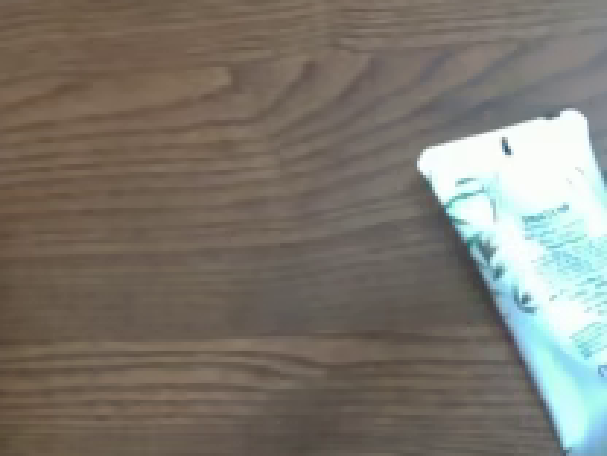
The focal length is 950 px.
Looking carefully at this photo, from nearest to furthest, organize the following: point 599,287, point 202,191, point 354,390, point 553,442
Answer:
point 599,287 < point 553,442 < point 354,390 < point 202,191

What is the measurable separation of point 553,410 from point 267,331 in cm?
12.8

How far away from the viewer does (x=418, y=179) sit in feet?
1.34

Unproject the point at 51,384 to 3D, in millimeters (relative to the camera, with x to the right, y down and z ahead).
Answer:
(-115, 72, 448)

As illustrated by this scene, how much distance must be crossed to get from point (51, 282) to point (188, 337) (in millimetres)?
73

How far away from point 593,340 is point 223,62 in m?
0.21

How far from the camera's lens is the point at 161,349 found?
0.43 meters

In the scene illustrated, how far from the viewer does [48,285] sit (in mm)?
453

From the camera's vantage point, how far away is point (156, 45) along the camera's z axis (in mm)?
447

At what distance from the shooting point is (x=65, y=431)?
0.44 meters

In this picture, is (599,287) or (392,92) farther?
(392,92)

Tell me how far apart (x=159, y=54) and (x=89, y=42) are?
0.04m

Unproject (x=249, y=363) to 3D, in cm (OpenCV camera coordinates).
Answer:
(-2.3, 5.9, 42.2)

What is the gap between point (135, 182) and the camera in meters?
0.45

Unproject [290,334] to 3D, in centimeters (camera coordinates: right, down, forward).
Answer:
(-0.5, 4.6, 41.8)

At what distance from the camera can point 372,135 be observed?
41.5 cm

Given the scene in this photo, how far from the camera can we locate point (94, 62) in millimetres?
456

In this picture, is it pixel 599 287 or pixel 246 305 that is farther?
pixel 246 305

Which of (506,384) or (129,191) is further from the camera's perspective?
(129,191)

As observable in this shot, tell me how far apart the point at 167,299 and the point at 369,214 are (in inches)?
3.93

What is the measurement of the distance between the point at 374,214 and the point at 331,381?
7.4 centimetres

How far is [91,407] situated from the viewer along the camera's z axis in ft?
1.45

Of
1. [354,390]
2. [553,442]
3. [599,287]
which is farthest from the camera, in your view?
[354,390]
